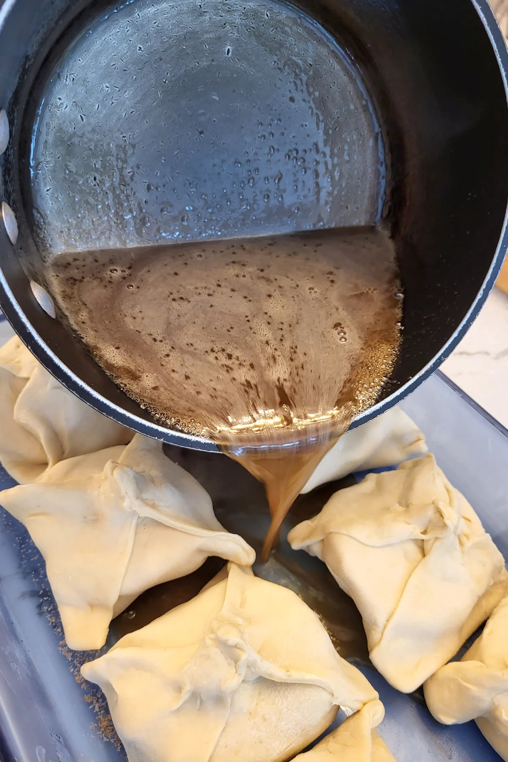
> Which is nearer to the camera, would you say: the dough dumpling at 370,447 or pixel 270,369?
pixel 270,369
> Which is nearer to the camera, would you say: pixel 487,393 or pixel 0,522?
pixel 0,522
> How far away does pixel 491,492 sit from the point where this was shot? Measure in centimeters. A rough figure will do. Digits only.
31
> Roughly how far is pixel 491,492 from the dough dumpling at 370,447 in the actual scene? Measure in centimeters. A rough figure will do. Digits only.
6
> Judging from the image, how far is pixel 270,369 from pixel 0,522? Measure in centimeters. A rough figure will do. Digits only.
13
